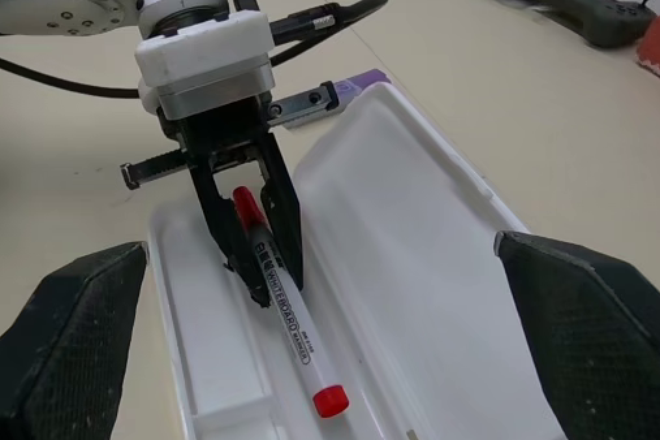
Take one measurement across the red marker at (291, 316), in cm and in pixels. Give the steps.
Real span ≈ 12.5 cm
Endpoints: (235, 191), (336, 414)
Apparent span = √((336 − 235)² + (414 − 191)²) = 245 px
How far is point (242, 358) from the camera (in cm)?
24.6
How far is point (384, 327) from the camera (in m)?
0.247
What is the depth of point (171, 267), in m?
0.284
